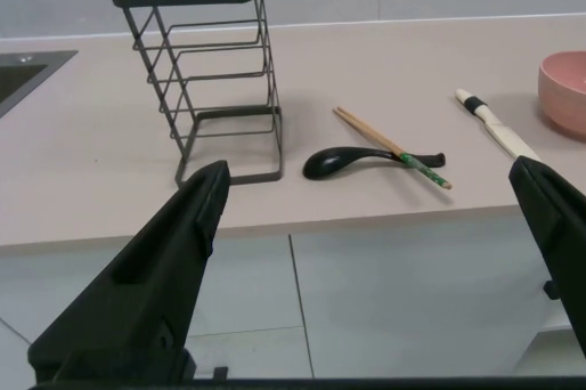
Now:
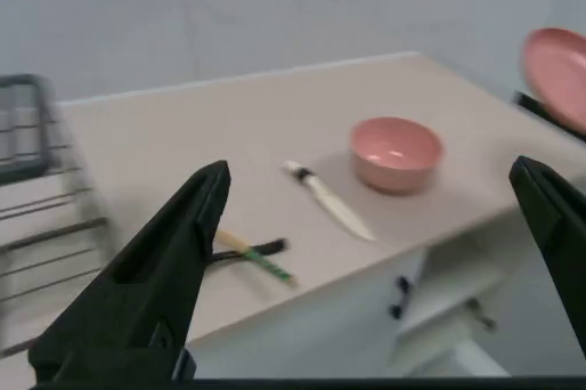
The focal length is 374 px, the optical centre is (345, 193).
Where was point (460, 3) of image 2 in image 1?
out of view
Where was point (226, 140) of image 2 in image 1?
[397, 68]
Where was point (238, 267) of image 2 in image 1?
[390, 172]
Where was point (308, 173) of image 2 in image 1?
[481, 104]
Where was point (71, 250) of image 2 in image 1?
[246, 128]
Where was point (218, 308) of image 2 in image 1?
[362, 200]
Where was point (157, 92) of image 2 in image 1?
[340, 27]
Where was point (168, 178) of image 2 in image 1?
[336, 90]
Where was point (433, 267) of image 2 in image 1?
out of view
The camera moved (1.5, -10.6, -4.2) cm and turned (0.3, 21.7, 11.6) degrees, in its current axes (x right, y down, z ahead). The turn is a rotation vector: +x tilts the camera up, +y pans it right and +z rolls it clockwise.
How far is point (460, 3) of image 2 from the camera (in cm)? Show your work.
In image 1: out of view, so can't triangulate
Depth by eye ~ 107.1 cm
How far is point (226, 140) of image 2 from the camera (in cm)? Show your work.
In image 1: (397, 68)
Lens distortion: small
With the camera's turn undone = (397, 68) rotated by (-0.3, -21.7, -11.6) degrees = (227, 73)
Shift in y = 73 - 140 = -67 px
Pixels from centre = 73 - 193 = -120 px
Depth = (focal length * move down - pixels from centre * move ahead) / shift = (374 * (-10.6) - (-120) * (-4.2)) / (-67) = (-3964.4 - 504) / (-67) = -4468.4 / (-67) = 66.7 cm
